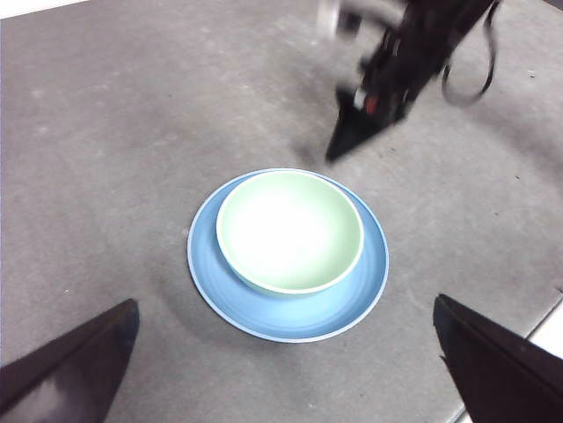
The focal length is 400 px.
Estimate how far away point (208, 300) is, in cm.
36.4
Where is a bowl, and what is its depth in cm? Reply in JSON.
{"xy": [290, 229], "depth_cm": 43.5}
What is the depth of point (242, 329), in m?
0.35
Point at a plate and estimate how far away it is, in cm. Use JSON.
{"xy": [365, 285], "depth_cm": 39.9}
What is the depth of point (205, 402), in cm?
33.1
